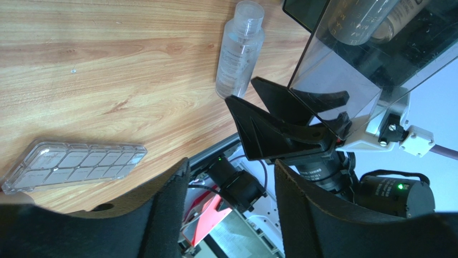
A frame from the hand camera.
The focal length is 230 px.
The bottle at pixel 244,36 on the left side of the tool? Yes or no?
no
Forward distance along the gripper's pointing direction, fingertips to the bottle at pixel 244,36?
roughly 0.136 m
